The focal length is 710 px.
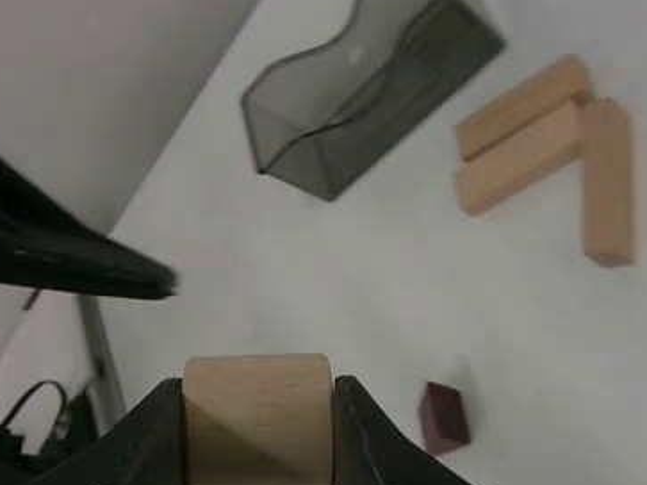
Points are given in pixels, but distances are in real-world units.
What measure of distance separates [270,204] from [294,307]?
0.324 feet

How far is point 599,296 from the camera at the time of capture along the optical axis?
331 millimetres

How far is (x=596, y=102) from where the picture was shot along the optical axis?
34.1 cm

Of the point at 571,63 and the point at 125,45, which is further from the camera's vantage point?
the point at 125,45

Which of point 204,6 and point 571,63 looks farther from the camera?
point 204,6

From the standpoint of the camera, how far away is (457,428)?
34.9 centimetres

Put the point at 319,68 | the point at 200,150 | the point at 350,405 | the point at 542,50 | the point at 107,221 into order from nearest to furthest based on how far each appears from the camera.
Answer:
the point at 350,405 < the point at 542,50 < the point at 319,68 < the point at 200,150 < the point at 107,221

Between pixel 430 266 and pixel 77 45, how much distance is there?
0.469 metres

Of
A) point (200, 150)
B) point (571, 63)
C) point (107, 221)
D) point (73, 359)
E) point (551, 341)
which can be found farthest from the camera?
point (107, 221)

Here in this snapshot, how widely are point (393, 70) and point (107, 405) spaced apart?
0.401 m

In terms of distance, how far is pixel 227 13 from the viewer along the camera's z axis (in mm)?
750

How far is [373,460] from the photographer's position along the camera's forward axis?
0.311 feet

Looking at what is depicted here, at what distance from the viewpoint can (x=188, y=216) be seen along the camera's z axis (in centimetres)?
63.3

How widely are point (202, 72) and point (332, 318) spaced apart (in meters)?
0.421

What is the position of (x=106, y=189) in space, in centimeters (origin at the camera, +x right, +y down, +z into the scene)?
(-25.0, -6.0, 80.6)

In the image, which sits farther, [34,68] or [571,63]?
[34,68]

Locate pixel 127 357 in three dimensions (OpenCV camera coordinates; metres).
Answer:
(-0.180, 0.106, 0.633)

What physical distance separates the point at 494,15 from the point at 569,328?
0.678 feet

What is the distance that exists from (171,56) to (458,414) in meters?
0.536

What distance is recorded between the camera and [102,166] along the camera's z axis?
2.583ft

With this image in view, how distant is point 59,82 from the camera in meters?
0.712

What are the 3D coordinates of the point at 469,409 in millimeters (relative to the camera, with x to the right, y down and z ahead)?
(75, 85, 358)

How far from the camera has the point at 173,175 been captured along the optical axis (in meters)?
0.679
